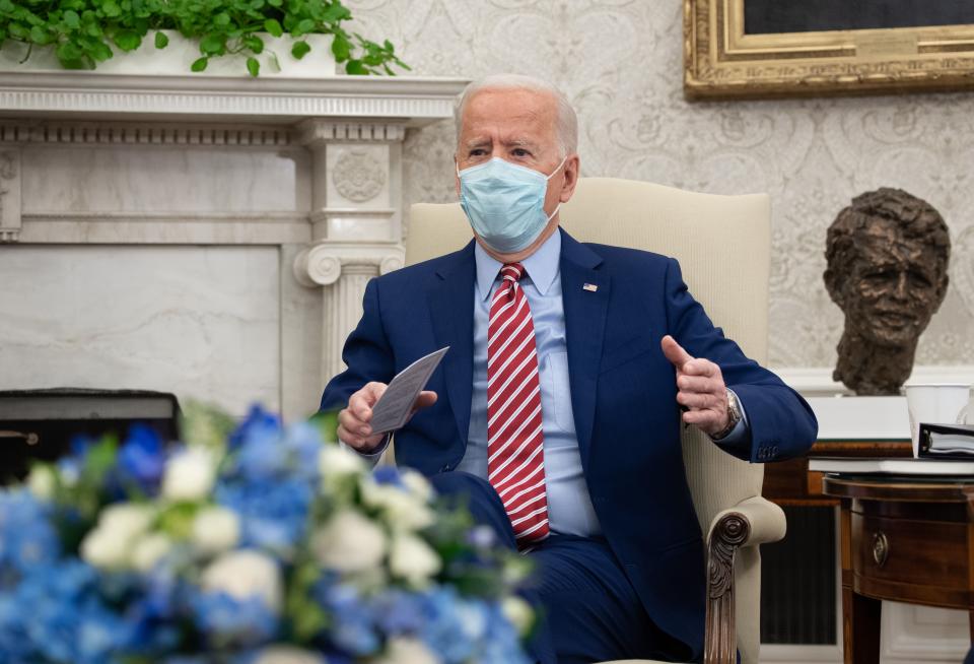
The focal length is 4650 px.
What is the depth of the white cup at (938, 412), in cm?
645.6
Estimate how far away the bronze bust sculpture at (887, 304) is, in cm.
677.0
